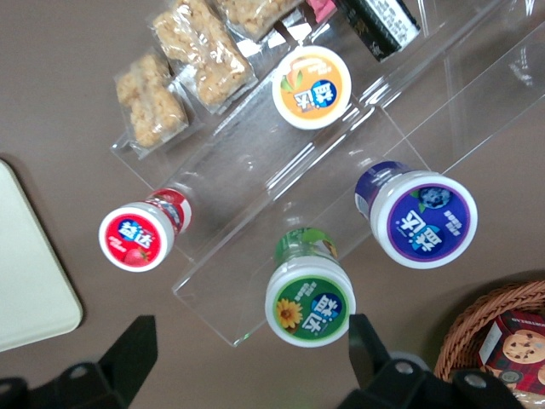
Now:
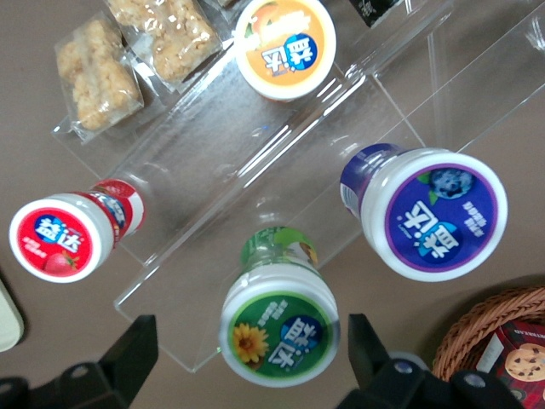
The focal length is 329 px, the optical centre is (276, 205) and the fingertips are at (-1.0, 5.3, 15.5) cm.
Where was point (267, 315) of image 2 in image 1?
[302, 293]
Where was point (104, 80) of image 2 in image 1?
[157, 106]
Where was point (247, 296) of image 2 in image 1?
[286, 279]
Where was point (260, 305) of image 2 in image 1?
[296, 285]
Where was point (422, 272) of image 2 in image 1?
[415, 261]
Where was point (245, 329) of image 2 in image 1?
[285, 303]
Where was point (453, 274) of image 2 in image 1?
[438, 263]
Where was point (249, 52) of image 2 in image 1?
[284, 94]
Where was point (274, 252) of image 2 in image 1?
[303, 248]
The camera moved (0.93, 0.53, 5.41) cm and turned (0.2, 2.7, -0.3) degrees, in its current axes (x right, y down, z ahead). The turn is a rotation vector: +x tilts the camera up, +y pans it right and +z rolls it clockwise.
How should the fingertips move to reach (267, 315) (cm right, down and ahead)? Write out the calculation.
In image 1: (302, 293)
Lens distortion: small
With the camera's turn undone = (302, 293) rotated by (-0.2, -2.7, 0.3) degrees = (286, 294)
Disparity in y = 294 − 315 = -21 px
Pixels from centre = 294 − 205 = 89 px
Depth = (focal length × move down − pixels from centre × move ahead) / disparity = (329 × 0.53 − 89 × 5.41) / (-21) = (174.37 − 481.49) / (-21) = -307.12 / (-21) = 14.6 cm
Right of the camera = (x − centre x) × depth / focal length = (267 − 276) × 14.6 / 329 = -0.4 cm
Down from the camera = (y − centre y) × depth / focal length = (315 − 205) × 14.6 / 329 = 4.9 cm
From the fingertips = (right, down, depth) − fingertips = (-0.4, 4.9, 14.6) − (-1.0, 5.3, 15.5) = (0.6, -0.4, -0.9) cm
Between the fingers? yes
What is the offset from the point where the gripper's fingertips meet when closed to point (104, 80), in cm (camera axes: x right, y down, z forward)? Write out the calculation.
In image 1: (157, 106)
Lens distortion: small
With the camera's turn undone = (157, 106) rotated by (-0.2, -2.7, 0.3) degrees = (140, 105)
Disparity in x = 140 − 104 = 36 px
Pixels from centre = 140 − 276 = -136 px
Depth = (focal length × move right − pixels from centre × move ahead) / disparity = (329 × 0.93 − (-136) × 5.41) / 36 = (305.97 − (-735.76)) / 36 = 1041.73 / 36 = 28.9 cm
Right of the camera ≈ -15.3 cm
Down from the camera ≈ -11.1 cm
From the fingertips = (right, down, depth) − fingertips = (-15.3, -11.1, 28.9) − (-1.0, 5.3, 15.5) = (-14.3, -16.4, 13.4) cm
Between the fingers? no
